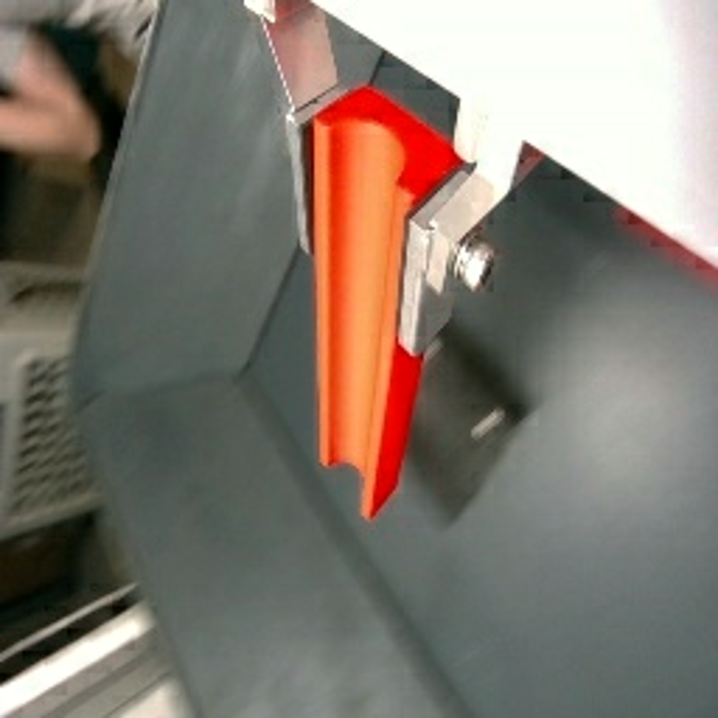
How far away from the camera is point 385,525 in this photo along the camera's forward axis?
480mm

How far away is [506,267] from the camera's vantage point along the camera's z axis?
39.7 cm

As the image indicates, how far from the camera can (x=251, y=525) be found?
515 millimetres

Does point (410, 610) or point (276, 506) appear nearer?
point (410, 610)

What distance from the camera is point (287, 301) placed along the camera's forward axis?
0.55 meters

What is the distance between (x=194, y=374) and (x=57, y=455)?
93.2 cm

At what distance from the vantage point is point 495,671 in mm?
415

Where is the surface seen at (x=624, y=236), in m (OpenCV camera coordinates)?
(0.216, -0.073, 0.344)

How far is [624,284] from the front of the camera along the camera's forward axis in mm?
345

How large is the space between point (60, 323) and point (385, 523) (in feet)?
3.56

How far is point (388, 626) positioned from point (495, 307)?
274 millimetres

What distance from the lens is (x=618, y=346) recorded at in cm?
34.9

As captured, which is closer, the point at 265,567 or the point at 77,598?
the point at 265,567

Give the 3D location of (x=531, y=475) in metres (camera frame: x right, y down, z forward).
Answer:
(0.162, 0.078, 0.390)

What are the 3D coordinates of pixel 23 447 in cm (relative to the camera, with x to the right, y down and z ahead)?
(-87.9, 17.8, 116.3)

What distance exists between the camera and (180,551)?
1.664 ft

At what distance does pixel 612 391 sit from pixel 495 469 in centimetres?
11.2

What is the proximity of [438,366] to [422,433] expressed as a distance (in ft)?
0.17

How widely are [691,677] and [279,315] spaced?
47.4cm

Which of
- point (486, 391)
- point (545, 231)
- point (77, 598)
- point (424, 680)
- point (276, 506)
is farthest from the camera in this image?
point (77, 598)

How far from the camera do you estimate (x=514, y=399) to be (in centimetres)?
39.2

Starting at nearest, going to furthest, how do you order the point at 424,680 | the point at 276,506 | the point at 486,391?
the point at 486,391 → the point at 424,680 → the point at 276,506

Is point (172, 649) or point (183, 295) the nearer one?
point (172, 649)
